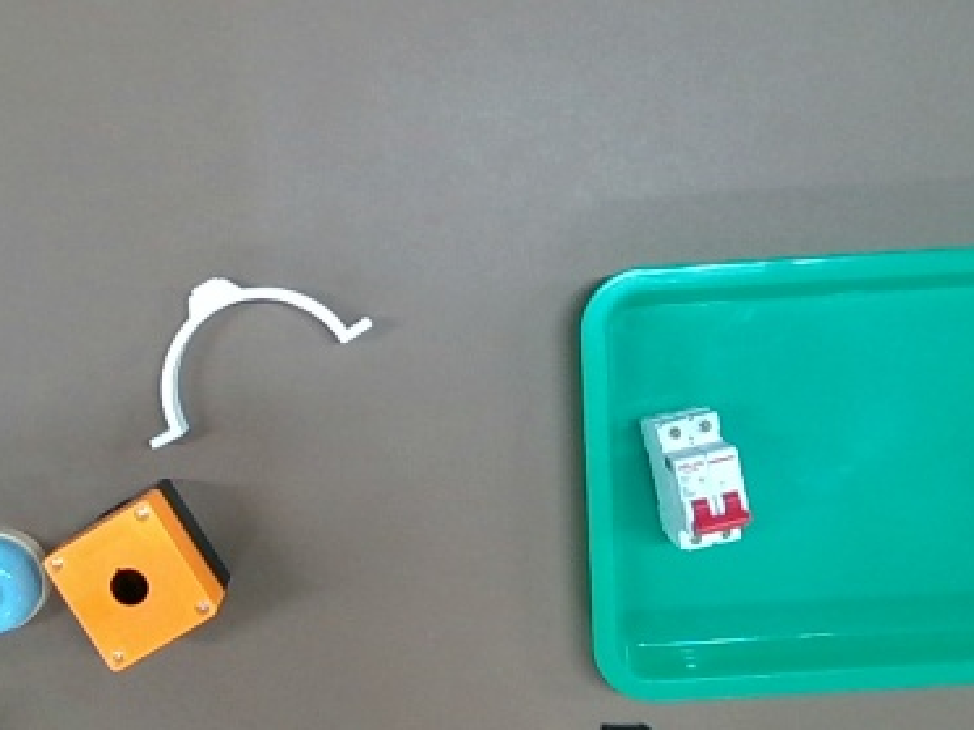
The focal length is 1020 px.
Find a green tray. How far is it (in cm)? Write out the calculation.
Position in the image: (941, 412)
Opposite edges: (859, 254), (885, 687)
Apparent span = √((885 − 859)² + (687 − 254)²) = 434 px
Physical span ≈ 26.6 cm
Distance from the camera = focal length × physical span ÷ apparent span = 1020 × 26.6 ÷ 434 = 62.5 cm
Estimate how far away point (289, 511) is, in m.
0.632
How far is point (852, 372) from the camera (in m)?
0.614
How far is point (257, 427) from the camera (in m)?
0.626
